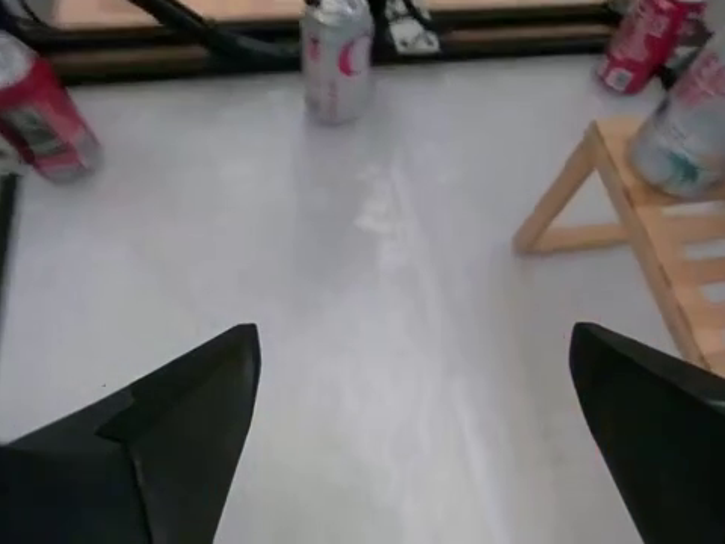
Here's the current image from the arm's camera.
Along the camera's viewing axis, the point at (645, 236) is 29.7 centimeters out.
From the camera's viewpoint, the farther of the point at (225, 47) and the point at (239, 256) is the point at (225, 47).
The range from the camera to the point at (218, 151) is 51.2 centimeters.
The point at (287, 219) has a depth from the camera of 47.8 centimeters.
The depth of the point at (121, 176) is 49.3 centimeters.
A straight line from the point at (225, 47) to the point at (150, 242) would be 23.9 centimeters long.
The camera depth at the point at (150, 242) is 46.2 centimeters.
